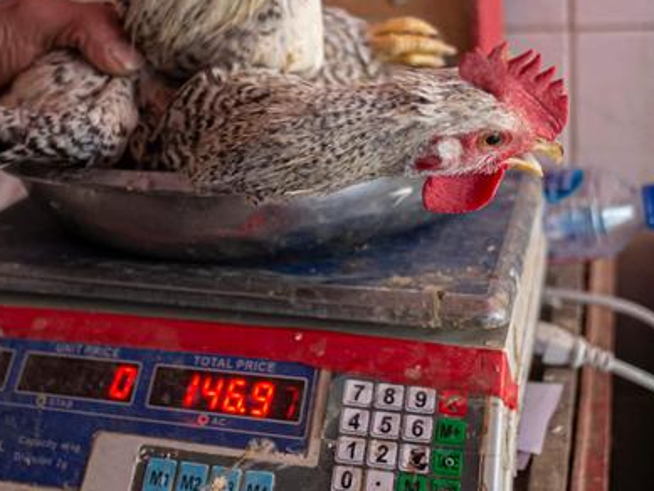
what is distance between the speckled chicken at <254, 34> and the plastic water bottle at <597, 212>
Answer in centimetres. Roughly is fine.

About 38 centimetres.

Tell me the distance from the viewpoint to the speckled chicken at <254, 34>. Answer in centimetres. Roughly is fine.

About 82 centimetres.

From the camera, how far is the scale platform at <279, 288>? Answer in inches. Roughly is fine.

Approximately 30 inches.

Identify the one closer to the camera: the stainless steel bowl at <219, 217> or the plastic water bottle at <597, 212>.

The stainless steel bowl is nearer.

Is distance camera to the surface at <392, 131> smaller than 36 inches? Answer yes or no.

yes

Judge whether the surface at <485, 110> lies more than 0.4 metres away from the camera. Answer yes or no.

yes

